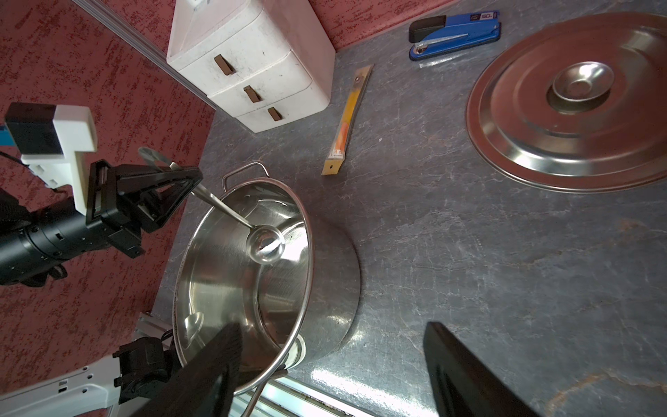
- The metal ladle is to the right of the end effector, true?
- No.
- Determine if the end effector, advanced 50 cm along its pointing direction, would still be short of the lid at pixel (566,120).
- No.
- For the lid at pixel (566,120), what's the left/right correction for the gripper? Report lengths in centimeters.
- Right: 31.5 cm.
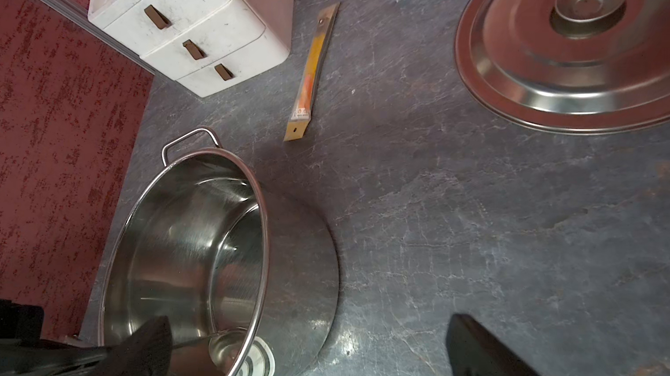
- The steel lid is to the right of the end effector, true?
- Yes.
- Determine if the end effector, advanced 20 cm along its pointing direction, would still be short of the steel lid.
- Yes.
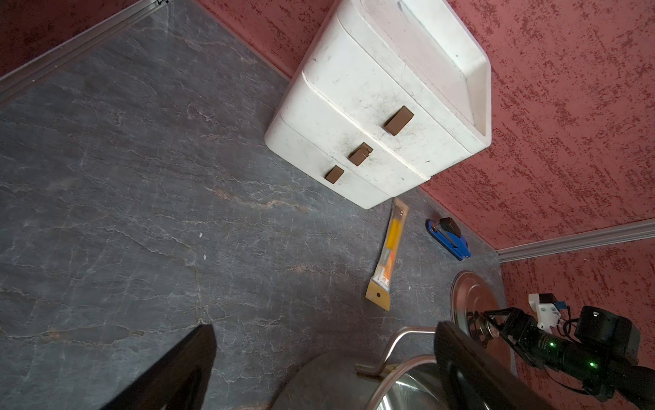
- The thin metal handle at pixel (374,370) is to the right of the end effector, true?
- Yes.
- Determine if the end effector, advanced 5 cm along its pointing direction, would still be short of the thin metal handle at pixel (374,370).
- Yes.
